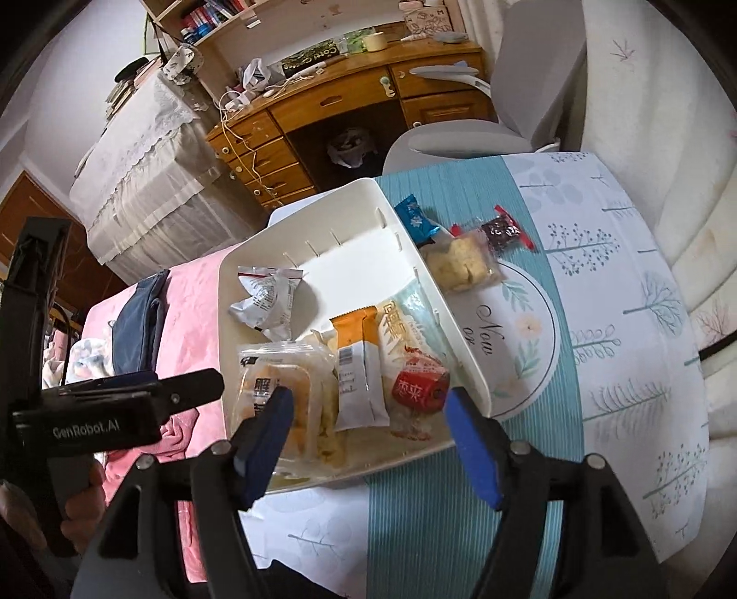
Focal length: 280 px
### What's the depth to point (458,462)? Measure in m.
About 0.242 meters from the camera.

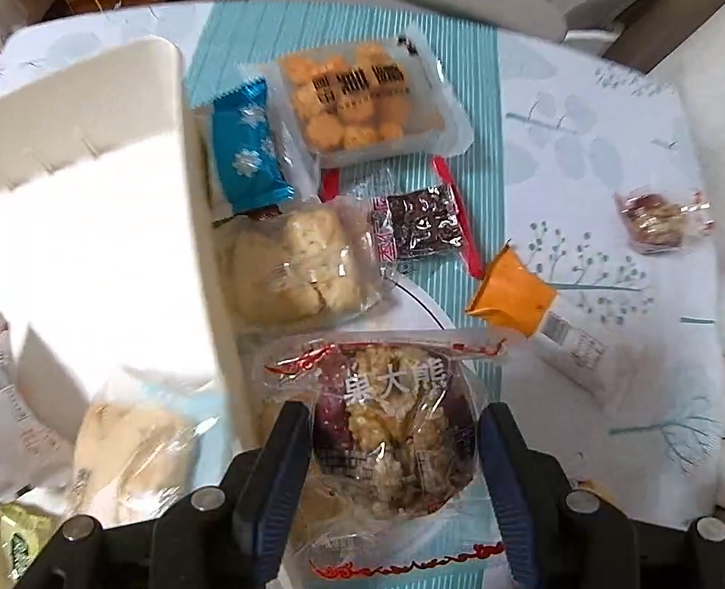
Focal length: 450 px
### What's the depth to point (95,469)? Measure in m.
About 0.190 meters from the camera.

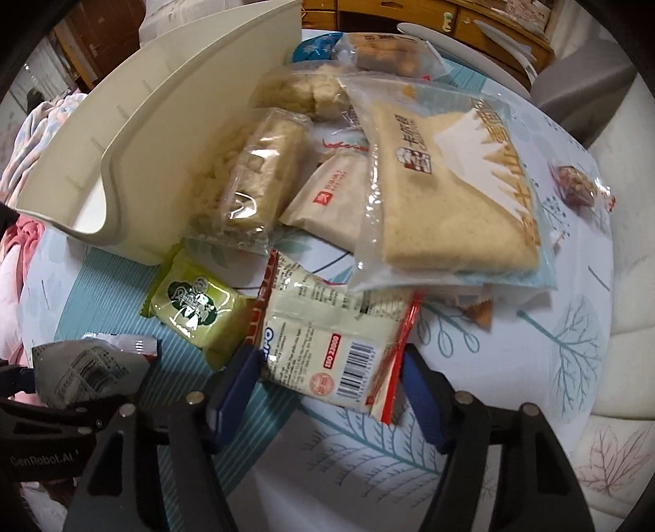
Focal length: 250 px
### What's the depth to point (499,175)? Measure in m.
About 0.099 meters from the camera.

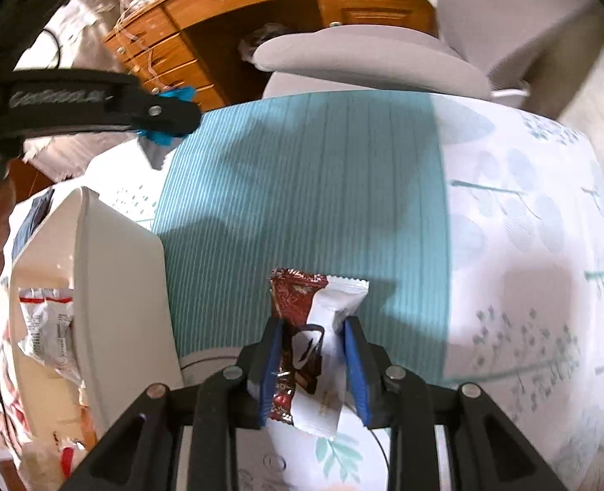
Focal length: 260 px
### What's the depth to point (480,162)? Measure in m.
About 0.144 meters from the camera.

